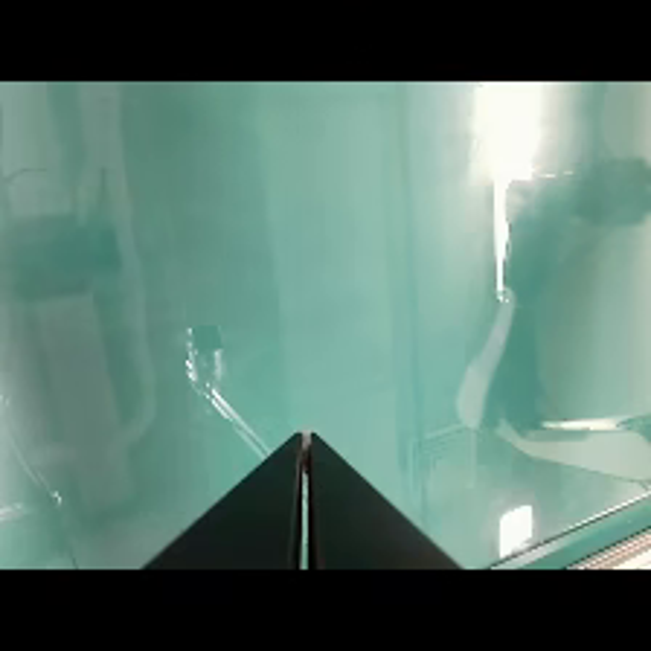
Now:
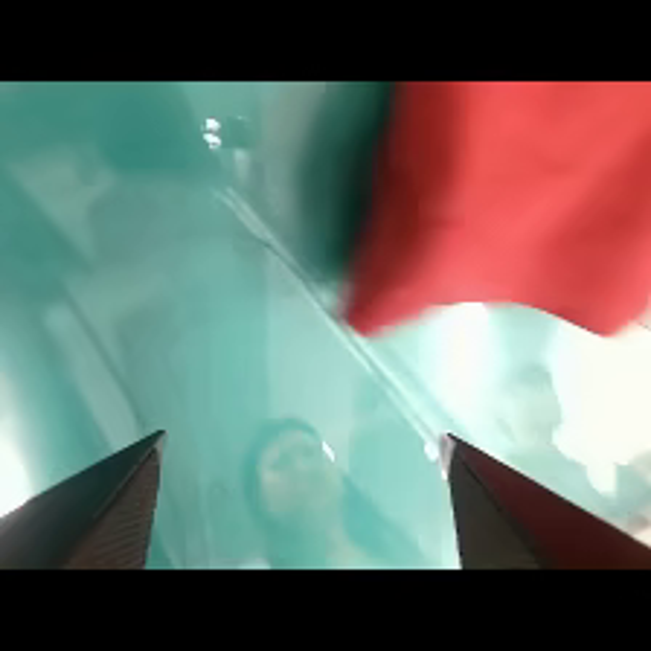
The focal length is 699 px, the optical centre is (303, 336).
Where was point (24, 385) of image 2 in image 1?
out of view
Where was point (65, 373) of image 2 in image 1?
out of view
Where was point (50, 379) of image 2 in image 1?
out of view
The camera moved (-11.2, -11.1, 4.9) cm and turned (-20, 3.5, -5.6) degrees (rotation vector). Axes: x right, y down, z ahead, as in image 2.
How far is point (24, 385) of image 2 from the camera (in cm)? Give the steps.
Same point in image 1: out of view, so can't triangulate
Depth by eye ≈ 20.7 cm
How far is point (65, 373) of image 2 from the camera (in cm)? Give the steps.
Same point in image 1: out of view, so can't triangulate
Depth by eye ≈ 21.1 cm
